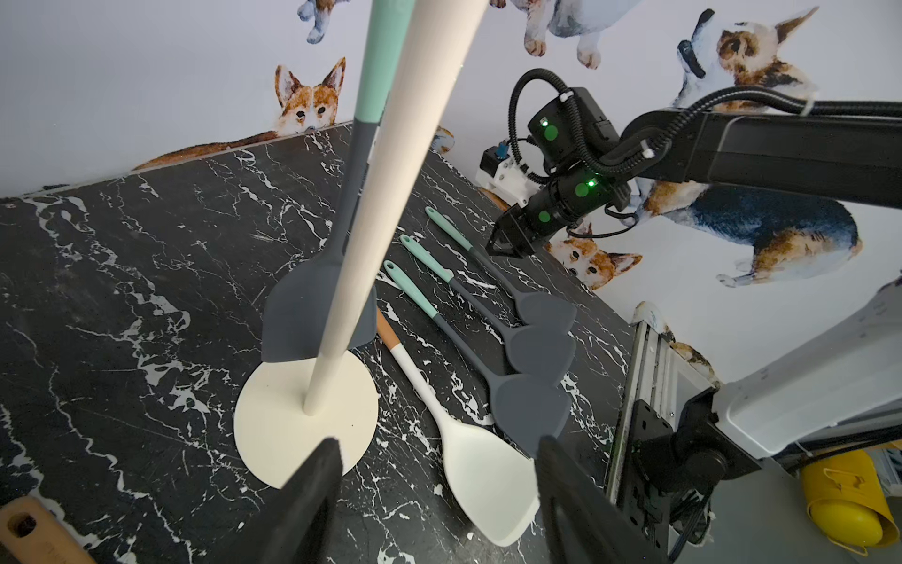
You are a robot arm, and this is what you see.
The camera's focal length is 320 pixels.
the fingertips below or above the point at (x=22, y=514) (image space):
Above.
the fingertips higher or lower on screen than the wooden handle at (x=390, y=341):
Lower.
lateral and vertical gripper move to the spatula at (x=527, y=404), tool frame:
0.112 m right, 0.236 m down.
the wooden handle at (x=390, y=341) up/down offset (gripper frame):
0.158 m down.
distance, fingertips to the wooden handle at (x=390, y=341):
0.305 m.
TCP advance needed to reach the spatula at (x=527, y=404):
0.231 m.
